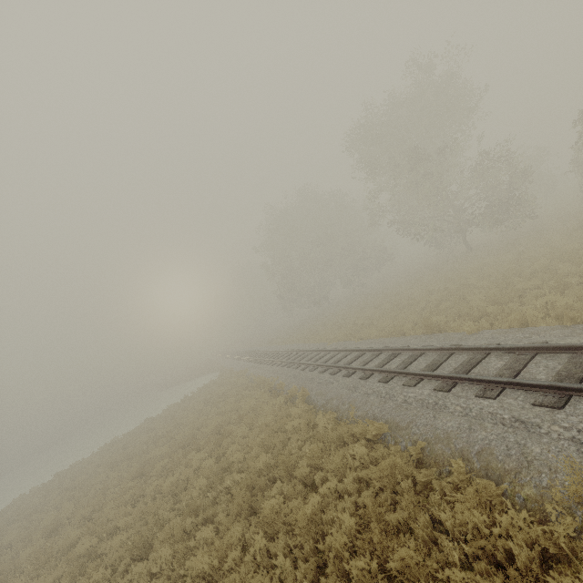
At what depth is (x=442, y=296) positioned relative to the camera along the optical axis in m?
17.0

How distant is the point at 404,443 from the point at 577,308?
714cm

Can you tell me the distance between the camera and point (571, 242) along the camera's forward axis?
15.7 metres

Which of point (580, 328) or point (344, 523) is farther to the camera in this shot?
point (580, 328)

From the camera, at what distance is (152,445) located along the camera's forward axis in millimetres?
18797

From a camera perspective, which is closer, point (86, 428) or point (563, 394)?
point (563, 394)

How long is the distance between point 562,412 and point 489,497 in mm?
2079

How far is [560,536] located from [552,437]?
5.59 ft

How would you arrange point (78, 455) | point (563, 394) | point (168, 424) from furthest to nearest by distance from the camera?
point (78, 455)
point (168, 424)
point (563, 394)

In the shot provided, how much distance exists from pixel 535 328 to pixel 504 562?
7001 mm

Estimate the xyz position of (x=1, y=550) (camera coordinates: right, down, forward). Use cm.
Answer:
(-1439, 1285, 1445)

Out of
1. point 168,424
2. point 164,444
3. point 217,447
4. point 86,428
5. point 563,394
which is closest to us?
point 563,394

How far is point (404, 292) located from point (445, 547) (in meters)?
21.1

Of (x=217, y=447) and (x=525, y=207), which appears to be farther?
(x=525, y=207)

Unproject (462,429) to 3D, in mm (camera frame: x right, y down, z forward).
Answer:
(3671, 2966, 6266)

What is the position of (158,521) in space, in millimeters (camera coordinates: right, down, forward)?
(-4199, 7237, 9172)

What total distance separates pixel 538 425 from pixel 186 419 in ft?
68.4

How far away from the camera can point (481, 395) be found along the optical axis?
21.9 ft

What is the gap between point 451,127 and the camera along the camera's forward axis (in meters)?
25.2

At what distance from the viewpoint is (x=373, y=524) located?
5.23 m

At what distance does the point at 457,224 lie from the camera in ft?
82.6

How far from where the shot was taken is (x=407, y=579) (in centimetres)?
448

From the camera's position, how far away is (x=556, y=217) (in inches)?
921
